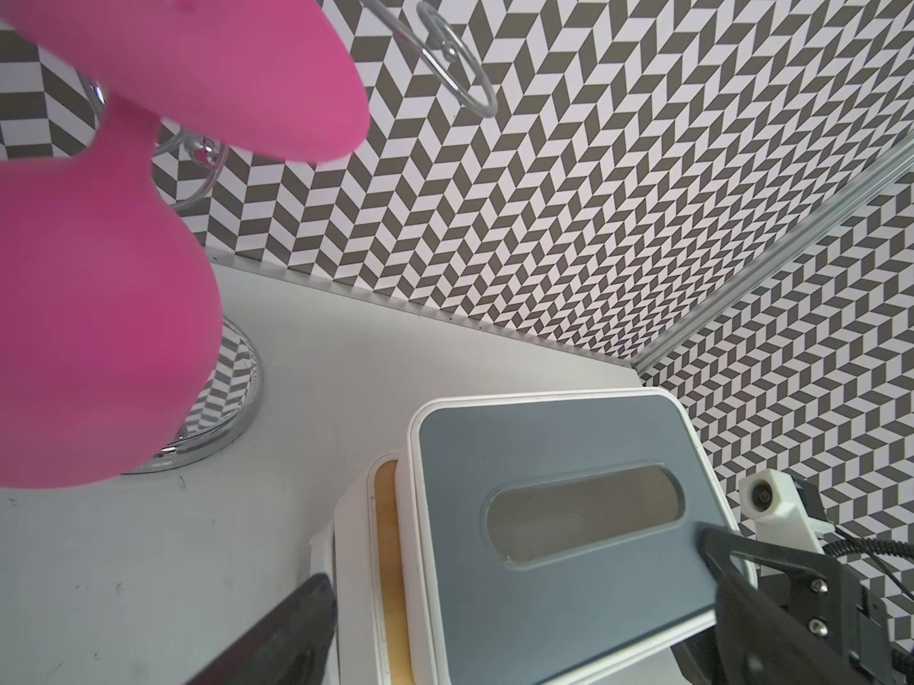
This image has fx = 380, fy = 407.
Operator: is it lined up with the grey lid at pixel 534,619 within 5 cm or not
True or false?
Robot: false
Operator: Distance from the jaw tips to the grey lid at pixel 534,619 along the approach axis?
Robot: 36 mm
